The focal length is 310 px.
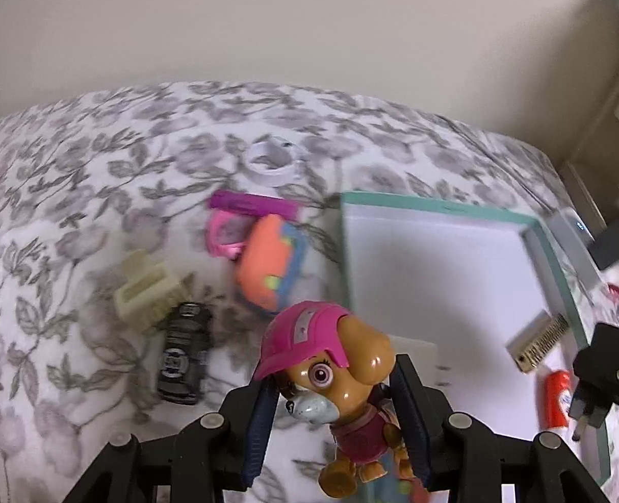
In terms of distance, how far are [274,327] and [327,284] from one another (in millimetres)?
150

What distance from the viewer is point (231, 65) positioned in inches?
17.06

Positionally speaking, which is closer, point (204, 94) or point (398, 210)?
point (398, 210)

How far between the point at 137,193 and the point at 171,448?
28.8cm

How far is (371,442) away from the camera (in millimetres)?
88

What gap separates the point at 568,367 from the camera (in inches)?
8.27

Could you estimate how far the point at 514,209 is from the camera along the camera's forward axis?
331 millimetres

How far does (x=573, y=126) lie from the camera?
413mm

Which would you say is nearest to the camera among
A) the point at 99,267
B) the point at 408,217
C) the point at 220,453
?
the point at 220,453

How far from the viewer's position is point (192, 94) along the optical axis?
0.416 meters

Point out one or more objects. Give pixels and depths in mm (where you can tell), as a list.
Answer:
- flowered cloth [53, 217]
- toy puppy [333, 381]: 83 mm
- black toy car [184, 352]: 177 mm
- teal-rimmed tray [550, 258]: 261 mm
- cream plastic block [147, 291]: 195 mm

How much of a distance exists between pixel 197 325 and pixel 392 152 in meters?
0.293

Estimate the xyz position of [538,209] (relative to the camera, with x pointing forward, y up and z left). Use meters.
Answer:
(0.344, 0.066, -0.311)

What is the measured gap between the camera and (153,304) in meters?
0.196

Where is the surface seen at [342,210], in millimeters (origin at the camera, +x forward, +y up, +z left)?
(252, 33, -26)

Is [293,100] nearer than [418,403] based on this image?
No

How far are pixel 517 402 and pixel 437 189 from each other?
24.0 cm

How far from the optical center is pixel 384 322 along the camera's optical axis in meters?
0.227
